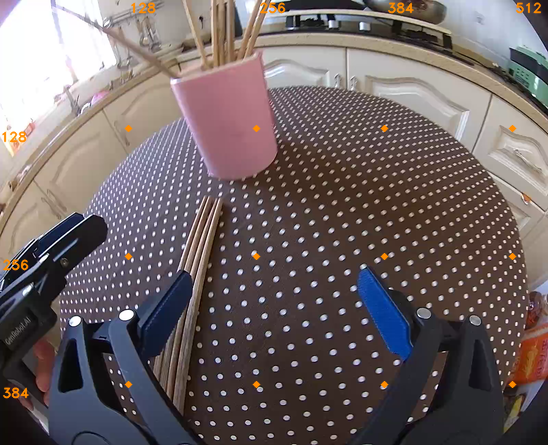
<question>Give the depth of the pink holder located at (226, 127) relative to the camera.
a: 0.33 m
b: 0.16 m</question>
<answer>b</answer>
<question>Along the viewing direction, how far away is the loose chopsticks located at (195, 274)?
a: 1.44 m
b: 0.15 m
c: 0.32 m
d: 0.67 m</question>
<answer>b</answer>
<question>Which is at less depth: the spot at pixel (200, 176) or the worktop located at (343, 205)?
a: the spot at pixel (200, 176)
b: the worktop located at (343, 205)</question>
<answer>b</answer>
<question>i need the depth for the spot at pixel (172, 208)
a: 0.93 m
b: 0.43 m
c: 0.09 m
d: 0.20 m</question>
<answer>d</answer>
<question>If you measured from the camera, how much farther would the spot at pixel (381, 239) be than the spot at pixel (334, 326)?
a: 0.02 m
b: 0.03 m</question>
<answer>b</answer>
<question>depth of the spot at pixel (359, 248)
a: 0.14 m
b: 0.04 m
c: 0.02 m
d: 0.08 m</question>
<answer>a</answer>
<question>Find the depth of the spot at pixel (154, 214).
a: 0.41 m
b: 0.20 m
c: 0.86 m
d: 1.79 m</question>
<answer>b</answer>
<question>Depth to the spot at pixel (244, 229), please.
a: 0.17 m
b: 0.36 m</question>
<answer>a</answer>
